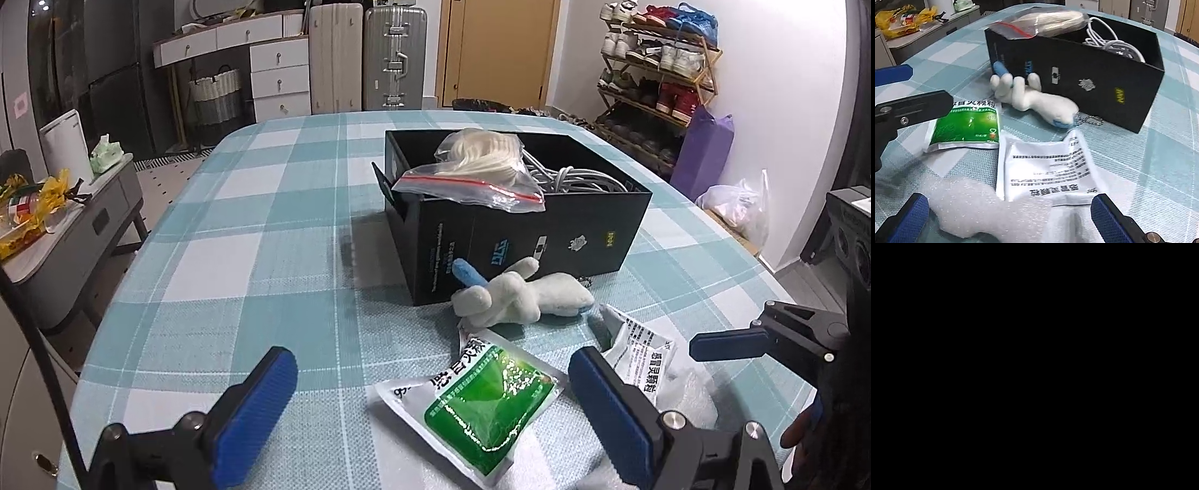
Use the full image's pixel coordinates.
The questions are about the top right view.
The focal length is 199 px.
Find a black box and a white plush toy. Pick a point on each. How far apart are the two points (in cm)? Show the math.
Black box: at (1081, 79), depth ≈ 16.6 cm
White plush toy: at (1033, 101), depth ≈ 18.3 cm
Difference in the image plane ≈ 4.7 cm
Depth difference = 18.3 − 16.6 = 1.7 cm
Total distance = √(difference in the image plane² + depth difference²) = √(4.7² + 1.7²) = 5.0 cm
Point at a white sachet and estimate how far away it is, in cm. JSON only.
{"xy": [1043, 172], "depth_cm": 14.7}
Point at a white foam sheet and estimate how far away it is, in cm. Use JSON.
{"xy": [988, 214], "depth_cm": 11.3}
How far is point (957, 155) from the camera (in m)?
0.176
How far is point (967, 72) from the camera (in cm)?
27.2
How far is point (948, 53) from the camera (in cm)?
32.9
